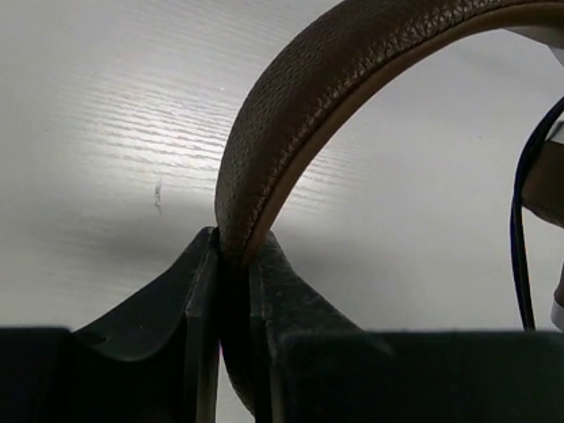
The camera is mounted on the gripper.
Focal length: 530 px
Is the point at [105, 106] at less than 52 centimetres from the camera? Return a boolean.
True
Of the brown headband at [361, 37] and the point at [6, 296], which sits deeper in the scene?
The point at [6, 296].
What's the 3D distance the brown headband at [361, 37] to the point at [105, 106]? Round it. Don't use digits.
Seventeen centimetres.
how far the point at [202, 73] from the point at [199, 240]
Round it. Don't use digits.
Sixteen centimetres.
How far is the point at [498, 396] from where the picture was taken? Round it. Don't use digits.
Three centimetres.
